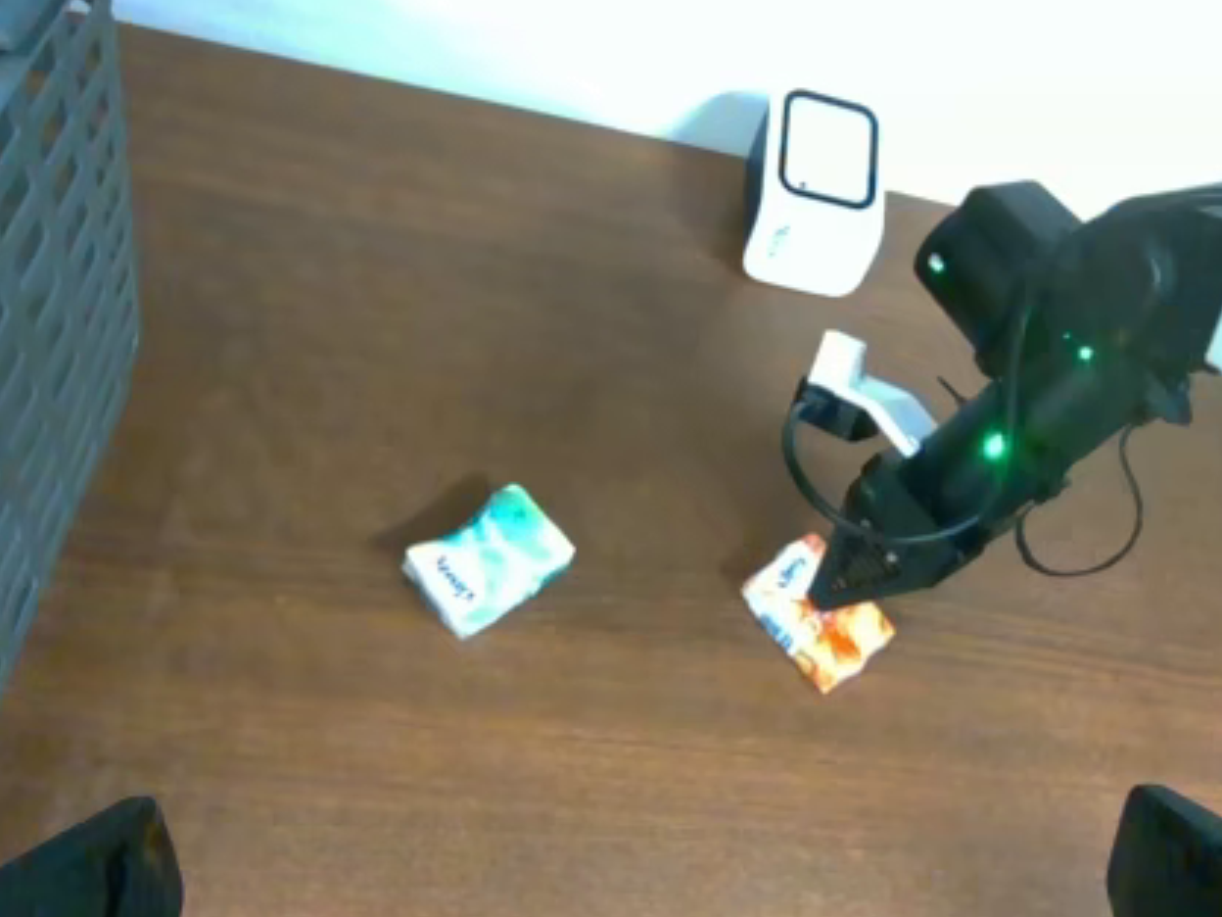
gripper aperture needed for the small teal packet? I need it in metres. A rough figure will do. Format: JSON
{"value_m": 0.05}
Camera-to-small teal packet range? I need it in metres. A rough figure will do. Format: JSON
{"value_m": 0.49}
Give the true size of the small teal packet along its longest axis. I need it in metres. A rough figure will do. Format: JSON
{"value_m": 0.07}
